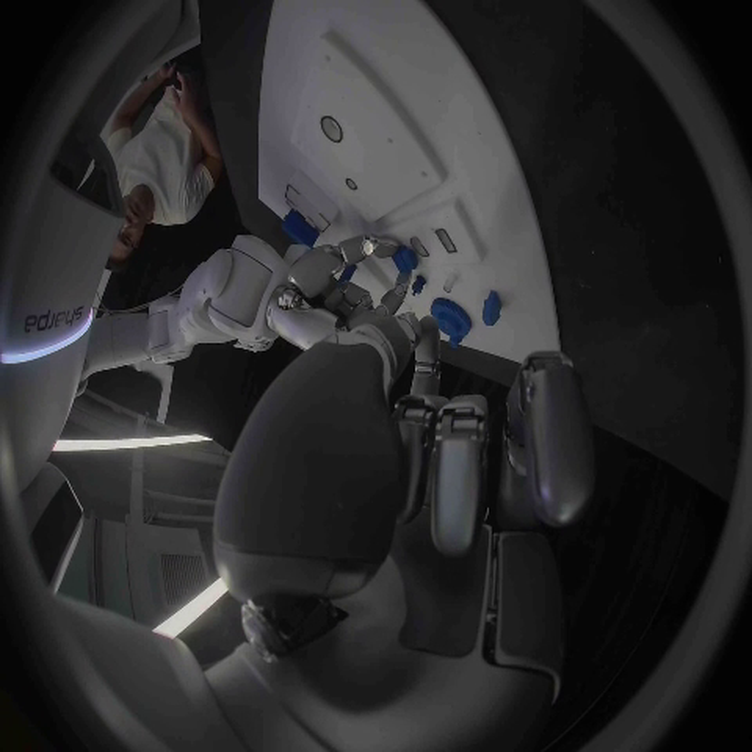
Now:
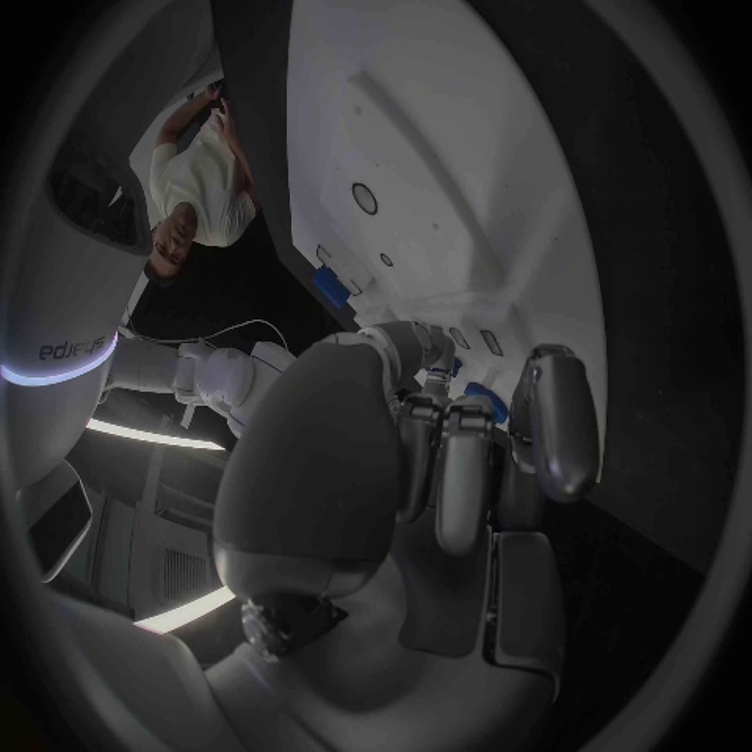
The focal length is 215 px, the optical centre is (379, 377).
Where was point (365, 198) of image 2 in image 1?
[332, 128]
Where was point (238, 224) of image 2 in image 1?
[196, 198]
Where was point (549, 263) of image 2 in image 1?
[481, 156]
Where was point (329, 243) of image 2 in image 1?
[298, 181]
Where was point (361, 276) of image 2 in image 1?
[328, 208]
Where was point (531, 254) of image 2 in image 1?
[467, 152]
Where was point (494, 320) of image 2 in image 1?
[445, 217]
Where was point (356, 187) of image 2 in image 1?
[324, 120]
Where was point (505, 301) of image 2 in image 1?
[452, 199]
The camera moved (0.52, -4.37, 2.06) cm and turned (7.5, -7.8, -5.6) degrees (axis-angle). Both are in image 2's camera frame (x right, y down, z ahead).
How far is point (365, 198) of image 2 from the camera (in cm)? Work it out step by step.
Same point in image 1: (332, 128)
Lens distortion: too large to triangulate
Estimated depth ≈ 11.9 cm
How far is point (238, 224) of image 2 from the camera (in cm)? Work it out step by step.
Same point in image 1: (196, 198)
Lens distortion: too large to triangulate
Estimated depth ≈ 67.6 cm
